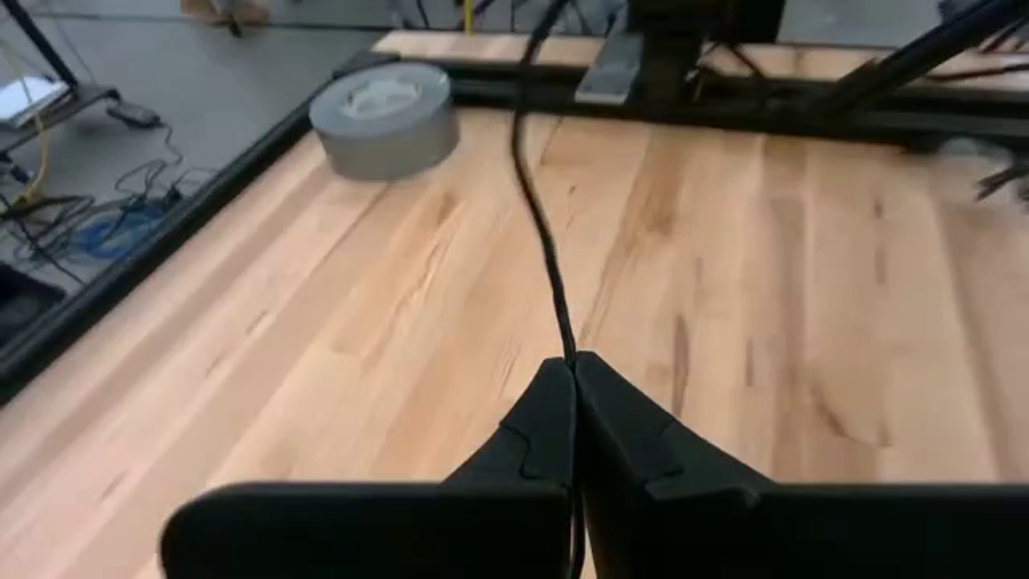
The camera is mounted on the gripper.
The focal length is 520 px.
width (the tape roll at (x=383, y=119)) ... 12 cm
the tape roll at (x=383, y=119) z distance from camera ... 47 cm
